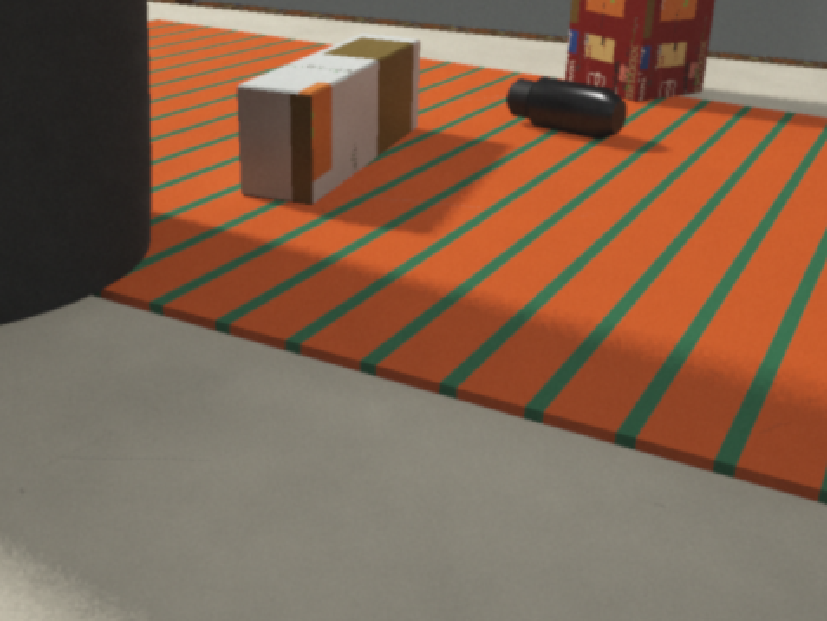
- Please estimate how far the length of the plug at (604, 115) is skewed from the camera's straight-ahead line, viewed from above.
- 54 degrees
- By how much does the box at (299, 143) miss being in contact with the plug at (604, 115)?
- 1.6 in
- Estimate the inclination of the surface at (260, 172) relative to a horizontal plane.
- 90 degrees
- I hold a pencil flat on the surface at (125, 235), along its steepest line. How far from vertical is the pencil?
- 4 degrees
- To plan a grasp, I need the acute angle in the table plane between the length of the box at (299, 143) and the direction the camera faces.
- 18 degrees
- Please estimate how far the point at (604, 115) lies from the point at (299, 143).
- 5.7 in
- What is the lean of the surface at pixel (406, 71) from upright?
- 0 degrees
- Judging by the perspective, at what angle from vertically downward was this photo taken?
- 65 degrees
